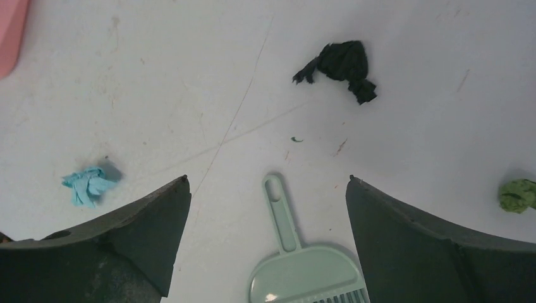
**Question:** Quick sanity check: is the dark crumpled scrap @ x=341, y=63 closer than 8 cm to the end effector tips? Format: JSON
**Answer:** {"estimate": false}

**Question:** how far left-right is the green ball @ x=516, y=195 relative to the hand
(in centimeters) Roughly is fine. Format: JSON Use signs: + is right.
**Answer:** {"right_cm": 23}

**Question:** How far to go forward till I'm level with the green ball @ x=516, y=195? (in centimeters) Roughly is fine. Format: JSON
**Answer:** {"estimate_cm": 4}

